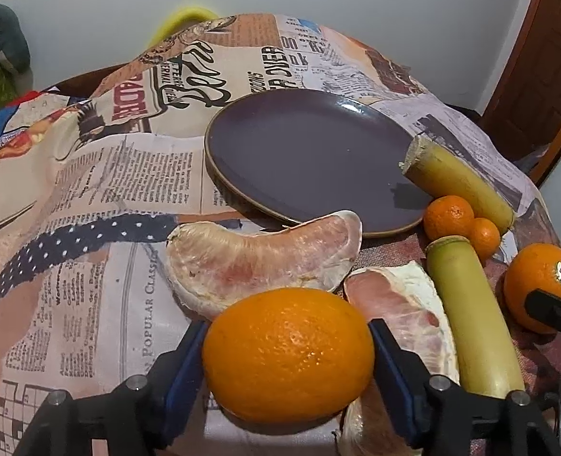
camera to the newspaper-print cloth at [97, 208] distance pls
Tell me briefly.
It's 0.167 m away.

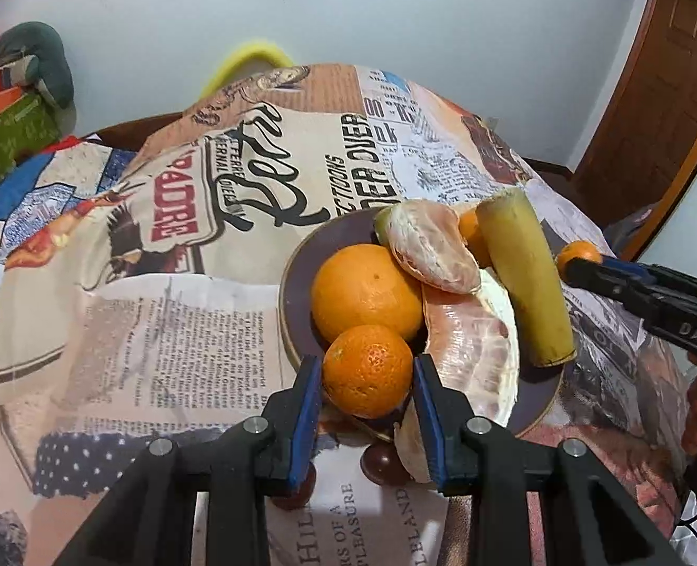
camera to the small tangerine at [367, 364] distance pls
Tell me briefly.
It's 0.113 m away.

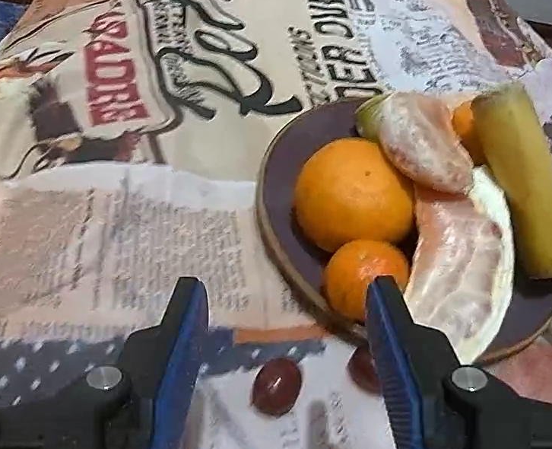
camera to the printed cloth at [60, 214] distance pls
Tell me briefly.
It's 0.228 m away.

